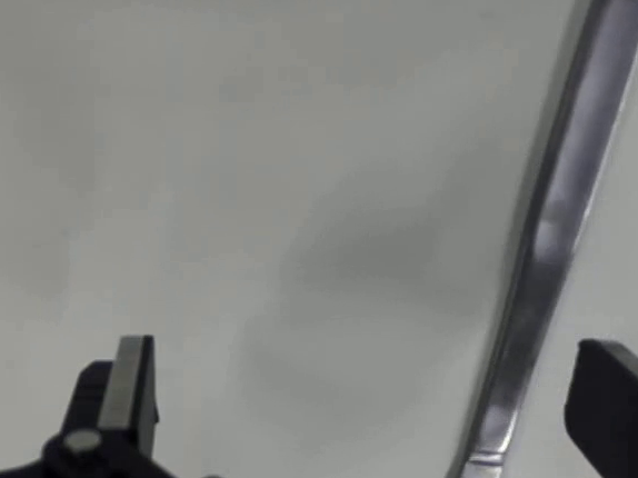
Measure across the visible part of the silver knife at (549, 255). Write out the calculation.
True size: about 1.2 cm
Endpoints: (518, 246), (570, 262)
Size in the image = sqrt((570 - 518)^2 + (262 - 246)^2) = 54 px
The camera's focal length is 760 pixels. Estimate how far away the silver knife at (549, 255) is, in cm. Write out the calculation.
Depth = focal length * true size / size in the image = 760 * 1.2 / 54 = 16.9 cm
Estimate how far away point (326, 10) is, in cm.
15.2
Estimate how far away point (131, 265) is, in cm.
17.9
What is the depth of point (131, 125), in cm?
16.5
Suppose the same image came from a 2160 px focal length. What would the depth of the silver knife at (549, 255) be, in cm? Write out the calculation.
Depth = focal length * true size / size in the image = 2160 * 1.2 / 54 = 48.0 cm
